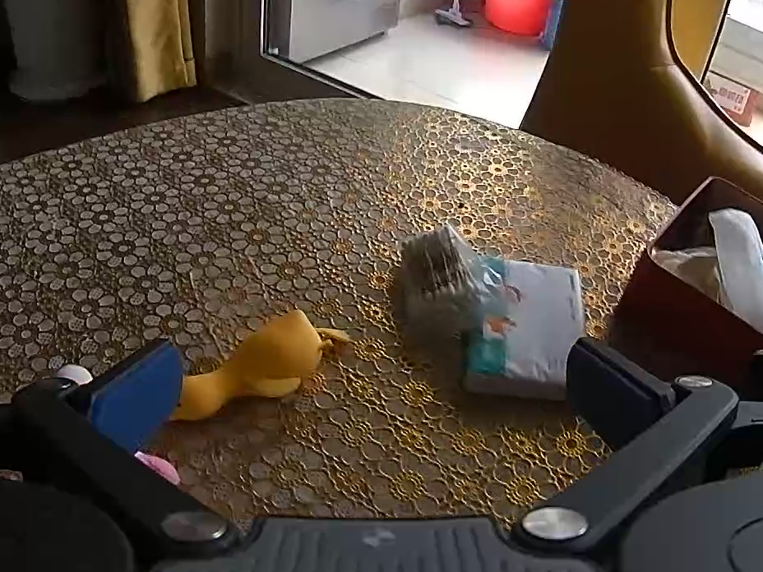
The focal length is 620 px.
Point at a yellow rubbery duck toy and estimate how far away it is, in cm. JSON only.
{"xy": [274, 360], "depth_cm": 34.3}
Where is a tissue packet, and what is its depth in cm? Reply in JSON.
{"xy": [534, 323], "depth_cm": 39.9}
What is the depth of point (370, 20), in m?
2.089
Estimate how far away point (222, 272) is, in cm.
44.1
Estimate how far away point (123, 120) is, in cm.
149.5
